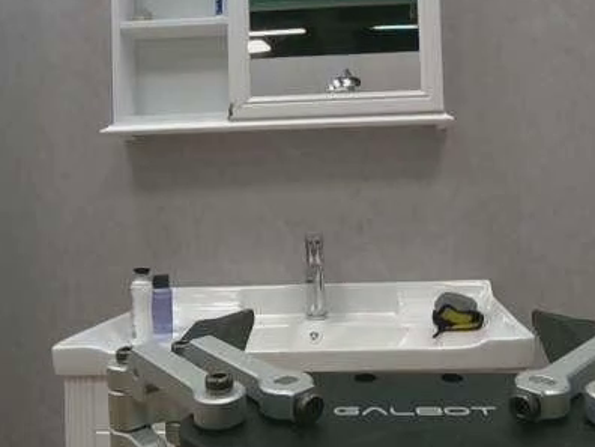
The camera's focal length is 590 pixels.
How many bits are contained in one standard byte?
Eight bits
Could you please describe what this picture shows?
The picture shows a white washbasin with a faucet, two bottles and a crumpled grey, yellow and black item on it, beneath a white mirrored cabinet on a grey wall, with parts of a robot bearing the word GALBOT in the foreground.
Planning a pinch grasp: is the item near (459, 310) narrower than the 200 mm finger gap?
yes
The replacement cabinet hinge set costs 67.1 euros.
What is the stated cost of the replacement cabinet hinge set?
The replacement cabinet hinge set costs 67.1 euros.
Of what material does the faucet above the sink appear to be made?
The faucet appears to be made of shiny, polished metal.
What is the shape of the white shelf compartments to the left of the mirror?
Rectangular
